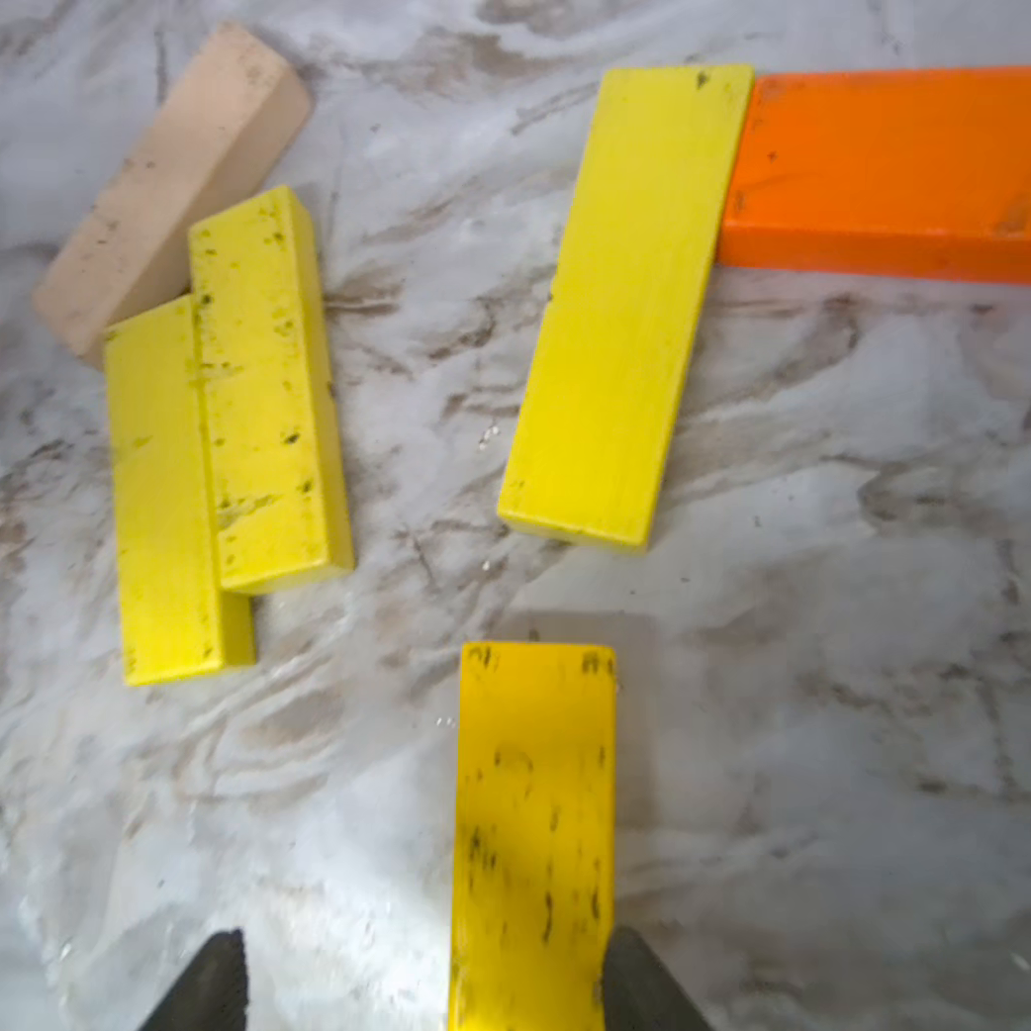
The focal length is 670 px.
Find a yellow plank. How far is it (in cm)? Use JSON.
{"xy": [610, 307], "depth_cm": 13.1}
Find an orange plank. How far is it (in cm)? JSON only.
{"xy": [1029, 174], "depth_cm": 11.1}
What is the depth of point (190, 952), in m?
0.162
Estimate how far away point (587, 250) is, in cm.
13.4
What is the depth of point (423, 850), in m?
0.146
